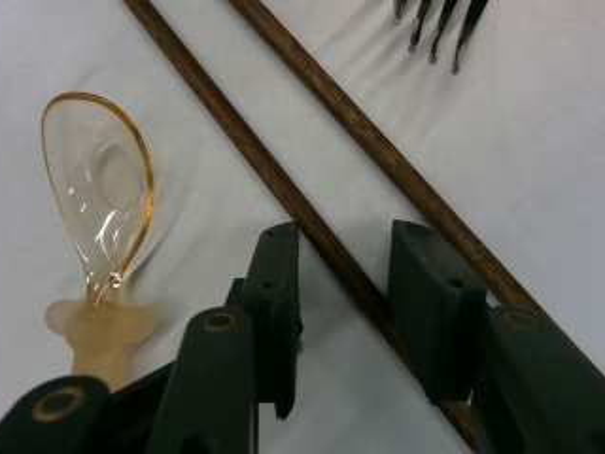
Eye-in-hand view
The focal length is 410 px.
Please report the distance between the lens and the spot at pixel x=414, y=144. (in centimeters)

Roughly 10.9 centimeters.

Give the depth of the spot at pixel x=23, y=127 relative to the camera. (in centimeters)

Roughly 11.1 centimeters.

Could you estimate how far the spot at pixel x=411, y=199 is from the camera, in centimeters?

Roughly 11.0 centimeters.

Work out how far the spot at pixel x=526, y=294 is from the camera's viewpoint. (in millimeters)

Roughly 110 millimeters.

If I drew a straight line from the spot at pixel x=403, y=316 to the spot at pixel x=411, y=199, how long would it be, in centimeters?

Roughly 3.6 centimeters.

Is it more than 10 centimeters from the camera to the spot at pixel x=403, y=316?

No.

